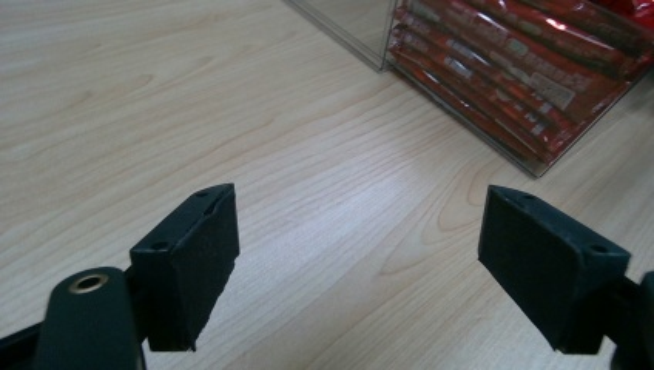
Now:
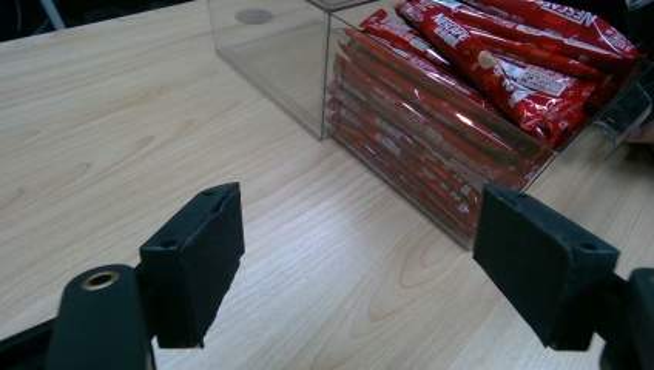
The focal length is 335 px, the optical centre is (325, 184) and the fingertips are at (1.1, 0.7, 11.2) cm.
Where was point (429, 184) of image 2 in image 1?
[501, 107]
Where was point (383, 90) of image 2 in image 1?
[462, 4]
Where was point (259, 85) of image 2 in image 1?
[316, 20]
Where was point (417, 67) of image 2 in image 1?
out of view
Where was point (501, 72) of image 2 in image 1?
out of view
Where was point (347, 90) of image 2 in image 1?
[418, 12]
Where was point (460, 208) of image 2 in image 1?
[534, 131]
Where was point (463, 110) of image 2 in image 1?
[556, 15]
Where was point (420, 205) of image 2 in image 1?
[485, 134]
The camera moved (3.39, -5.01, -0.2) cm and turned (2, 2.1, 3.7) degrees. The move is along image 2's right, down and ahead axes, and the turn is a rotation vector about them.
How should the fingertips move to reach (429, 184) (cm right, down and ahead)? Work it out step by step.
In image 1: (501, 107)
Lens distortion: small
Without the rotation = (501, 107) rotated by (-2, -2.1, -3.7) degrees = (480, 110)
Parallax in y = 110 - 184 = -74 px
Pixels from centre = 110 - 184 = -74 px
Depth = (focal length × move down - pixels from centre × move ahead) / parallax = (335 × (-5.01) - (-74) × (-0.2)) / (-74) = (-1678.35 - 14.8) / (-74) = -1693.15 / (-74) = 22.9 cm
Right of the camera = (x - centre x) × depth / focal length = (429 - 325) × 22.9 / 335 = 7.1 cm
Down from the camera = (y - centre y) × depth / focal length = (184 - 184) × 22.9 / 335 = 0.0 cm
Offset = (right, down, depth) - fingertips = (7.1, 0.0, 22.9) - (1.1, 0.7, 11.2) = (6.0, -0.7, 11.7) cm
Is that point where the fingertips would close? no
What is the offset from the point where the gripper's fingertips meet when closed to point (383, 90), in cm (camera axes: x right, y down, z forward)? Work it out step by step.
In image 1: (462, 4)
Lens distortion: small
Without the rotation = (462, 4) rotated by (-2, -2.1, -3.7) degrees = (434, 13)
Parallax in y = 13 - 90 = -77 px
Pixels from centre = 13 - 184 = -171 px
Depth = (focal length × move down - pixels from centre × move ahead) / parallax = (335 × (-5.01) - (-171) × (-0.2)) / (-77) = (-1678.35 - 34.2) / (-77) = -1712.55 / (-77) = 22.2 cm
Right of the camera = (x - centre x) × depth / focal length = (383 - 325) × 22.2 / 335 = 3.8 cm
Down from the camera = (y - centre y) × depth / focal length = (90 - 184) × 22.2 / 335 = -6.2 cm
Offset = (right, down, depth) - fingertips = (3.8, -6.2, 22.2) - (1.1, 0.7, 11.2) = (2.7, -6.9, 11.0) cm
Is that point where the fingertips would close? no
